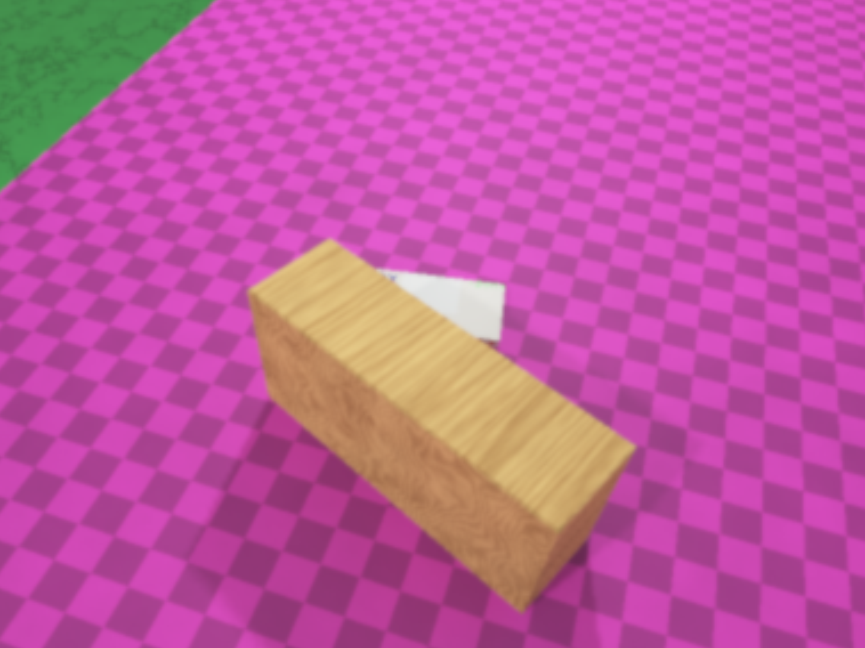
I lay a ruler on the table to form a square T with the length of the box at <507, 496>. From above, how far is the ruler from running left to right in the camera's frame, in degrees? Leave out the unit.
52
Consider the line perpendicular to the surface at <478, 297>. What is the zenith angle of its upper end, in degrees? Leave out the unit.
0
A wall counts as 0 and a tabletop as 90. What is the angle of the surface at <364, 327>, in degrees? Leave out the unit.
90
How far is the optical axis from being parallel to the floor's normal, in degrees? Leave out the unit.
43
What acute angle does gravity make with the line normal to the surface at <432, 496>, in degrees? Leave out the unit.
90
